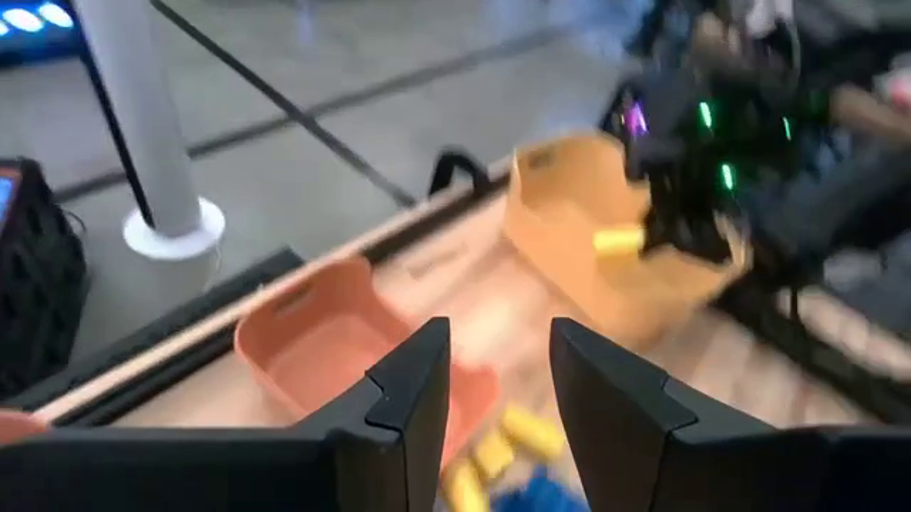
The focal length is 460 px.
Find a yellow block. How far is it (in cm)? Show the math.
Pixel: (533, 431)
Edges: (504, 414), (561, 449)
Apparent size = sqrt((561 - 504)^2 + (449 - 414)^2) = 67 px
True size: about 6.1 cm
Depth = focal length * true size / apparent size = 460 * 6.1 / 67 = 41.9 cm
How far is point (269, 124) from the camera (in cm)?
209.2
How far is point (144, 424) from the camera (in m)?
0.382
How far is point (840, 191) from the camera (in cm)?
51.8
